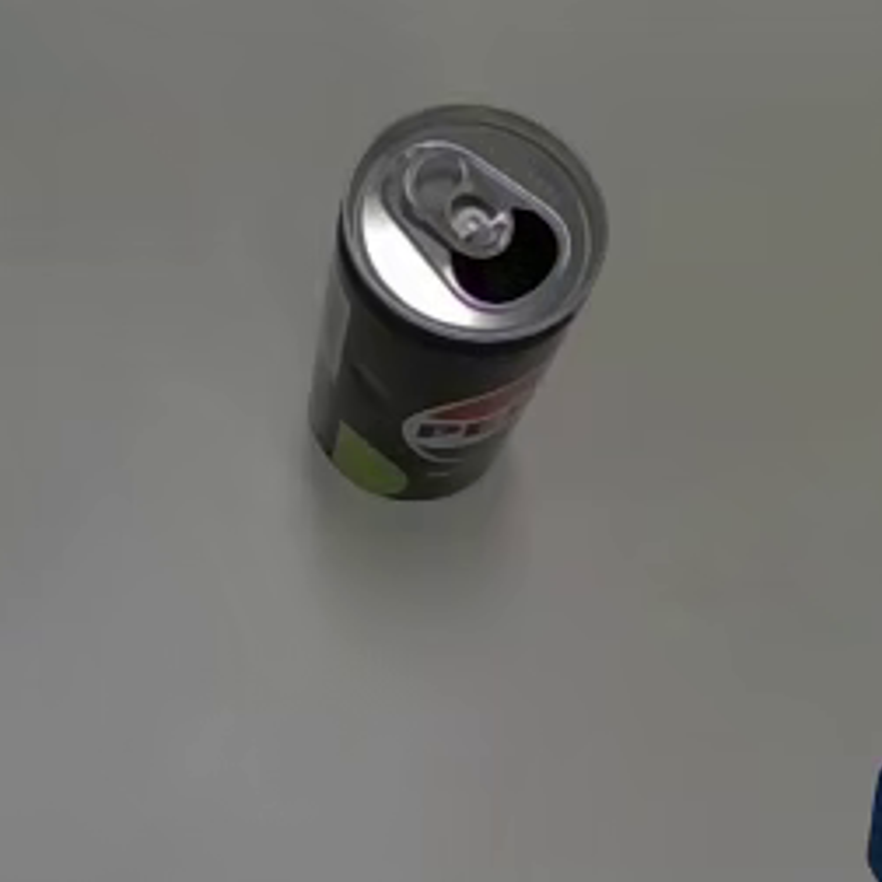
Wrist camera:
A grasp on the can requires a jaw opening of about 2 in.
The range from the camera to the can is 10 in.
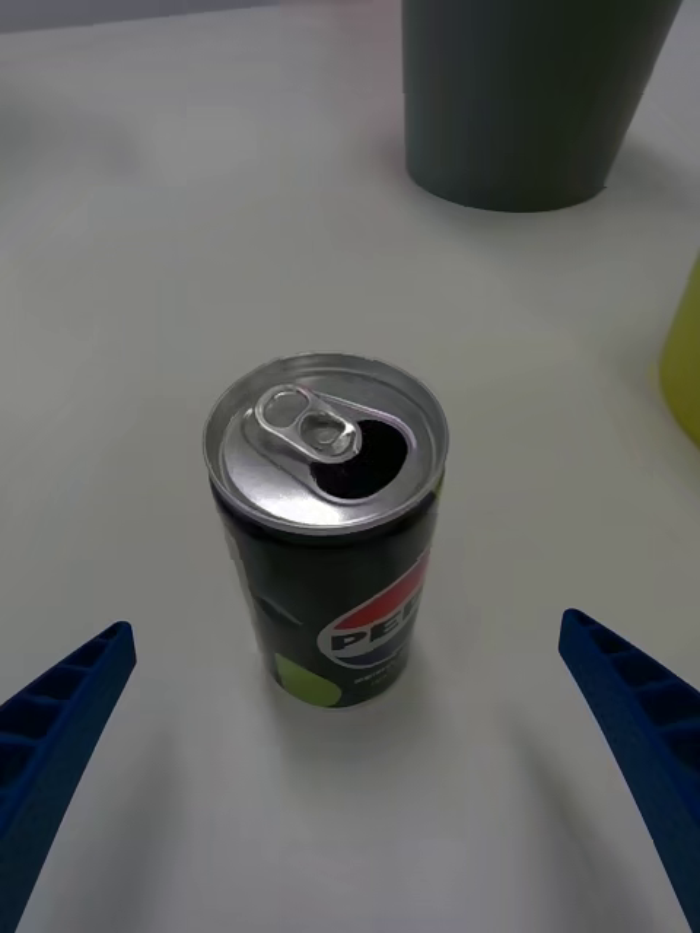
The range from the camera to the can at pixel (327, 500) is 4 in.
